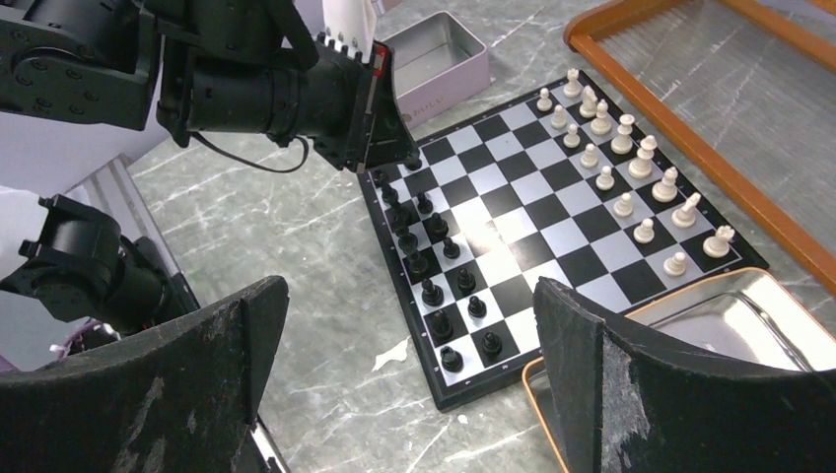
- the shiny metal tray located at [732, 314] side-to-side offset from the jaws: 10 inches to the right
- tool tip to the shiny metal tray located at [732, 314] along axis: 3 inches
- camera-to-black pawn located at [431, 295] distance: 15 inches
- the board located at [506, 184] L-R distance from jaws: 3 inches to the right
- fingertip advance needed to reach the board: 9 inches
